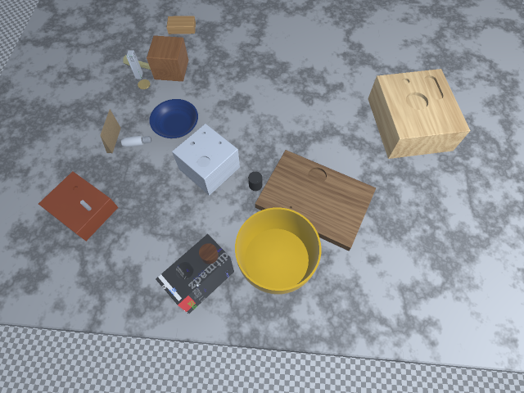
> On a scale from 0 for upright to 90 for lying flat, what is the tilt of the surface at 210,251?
approximately 90°
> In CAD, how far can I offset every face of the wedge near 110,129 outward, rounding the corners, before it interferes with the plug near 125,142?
approximately 13 millimetres
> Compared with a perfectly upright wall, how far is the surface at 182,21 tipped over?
approximately 90°
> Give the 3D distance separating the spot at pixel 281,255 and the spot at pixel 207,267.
approximately 120 millimetres
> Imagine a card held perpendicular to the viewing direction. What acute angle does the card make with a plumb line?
approximately 64°
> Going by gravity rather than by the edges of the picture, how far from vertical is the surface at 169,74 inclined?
approximately 0°
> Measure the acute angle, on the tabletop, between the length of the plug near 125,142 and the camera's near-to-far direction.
approximately 82°
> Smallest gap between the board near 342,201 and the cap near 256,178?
approximately 6 millimetres
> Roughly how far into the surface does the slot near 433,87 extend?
approximately 4 millimetres
